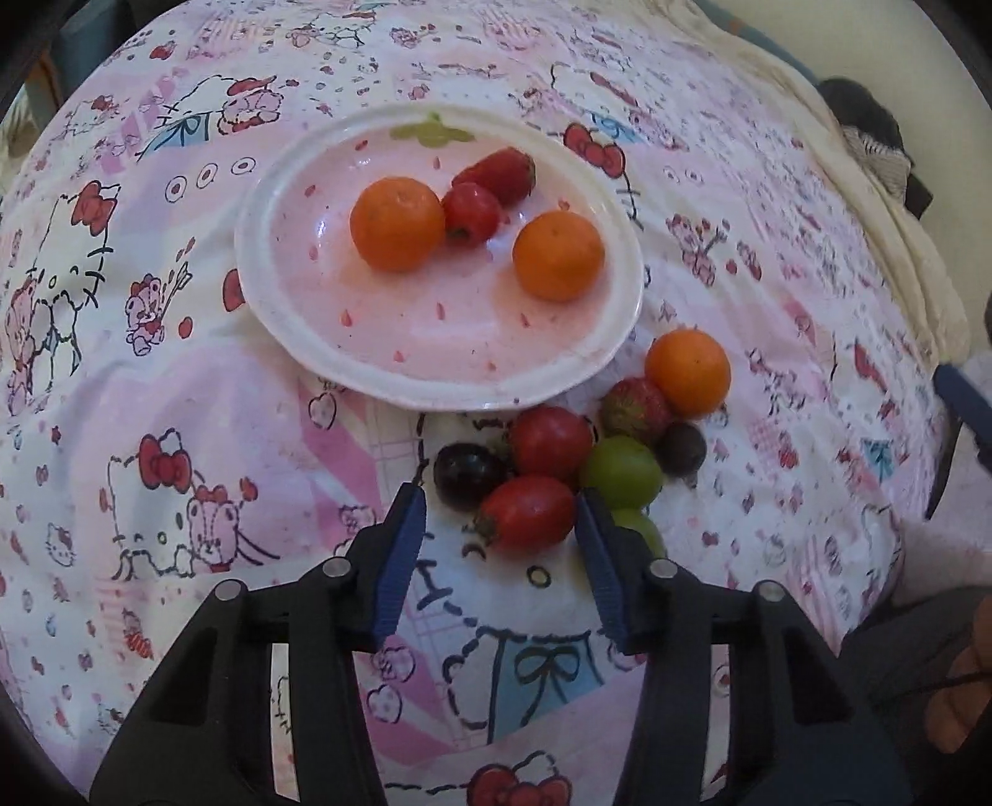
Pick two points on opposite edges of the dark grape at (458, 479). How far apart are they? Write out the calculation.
Physical span: about 2.6 cm
Edge pixels: (439, 498), (490, 449)
Span in the image = sqrt((490 - 439)^2 + (498 - 449)^2) = 71 px
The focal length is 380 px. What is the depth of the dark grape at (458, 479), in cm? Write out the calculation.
Distance = focal length * physical span / span in the image = 380 * 2.6 / 71 = 13.9 cm
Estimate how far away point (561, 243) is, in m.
0.158
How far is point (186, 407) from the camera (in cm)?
10.7
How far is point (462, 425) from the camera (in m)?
0.150
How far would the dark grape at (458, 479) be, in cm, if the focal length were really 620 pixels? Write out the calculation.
Distance = focal length * physical span / span in the image = 620 * 2.6 / 71 = 22.7 cm
